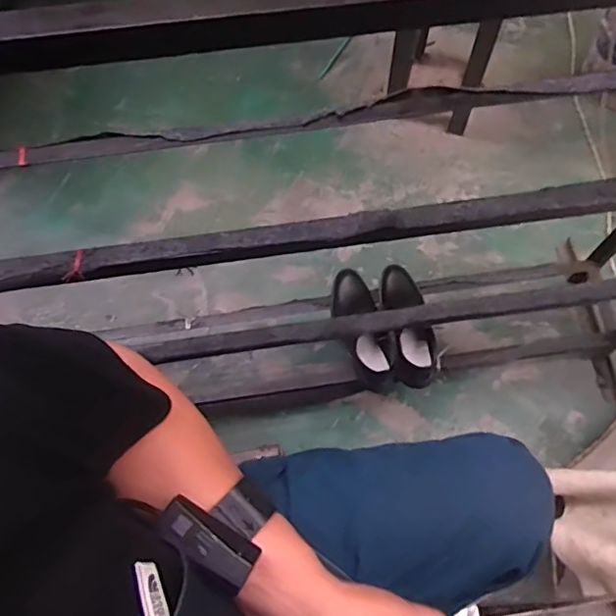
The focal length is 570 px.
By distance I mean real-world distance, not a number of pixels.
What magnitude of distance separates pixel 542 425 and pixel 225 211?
931mm

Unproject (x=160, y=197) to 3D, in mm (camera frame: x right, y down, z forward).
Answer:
(-387, -289, 1484)

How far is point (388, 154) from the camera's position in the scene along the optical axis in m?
1.524

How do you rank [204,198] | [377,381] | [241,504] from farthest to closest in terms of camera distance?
[204,198] → [377,381] → [241,504]

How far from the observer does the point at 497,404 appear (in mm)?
1274

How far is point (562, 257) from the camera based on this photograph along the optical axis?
4.545 feet

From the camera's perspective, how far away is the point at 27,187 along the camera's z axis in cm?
147.4

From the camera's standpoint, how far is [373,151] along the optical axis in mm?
1515

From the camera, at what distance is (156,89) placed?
161.8cm

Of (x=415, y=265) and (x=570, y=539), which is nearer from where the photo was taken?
(x=570, y=539)

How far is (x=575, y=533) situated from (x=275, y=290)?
82.2 centimetres

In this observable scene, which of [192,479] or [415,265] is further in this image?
[415,265]

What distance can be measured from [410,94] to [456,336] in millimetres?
707

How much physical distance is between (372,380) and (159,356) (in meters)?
0.454

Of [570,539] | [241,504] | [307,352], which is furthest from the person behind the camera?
[307,352]

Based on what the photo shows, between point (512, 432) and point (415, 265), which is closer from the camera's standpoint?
point (512, 432)

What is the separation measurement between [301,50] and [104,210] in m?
0.724

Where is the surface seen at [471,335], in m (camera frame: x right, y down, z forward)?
(0.384, 0.066, 1.331)

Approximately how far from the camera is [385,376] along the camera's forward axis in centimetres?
113.8

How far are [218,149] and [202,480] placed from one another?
1.234 meters

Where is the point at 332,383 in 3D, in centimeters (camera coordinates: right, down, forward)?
(5.1, 15.8, 119.3)

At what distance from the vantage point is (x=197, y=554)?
1.176 ft

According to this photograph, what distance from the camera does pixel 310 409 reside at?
125.4cm
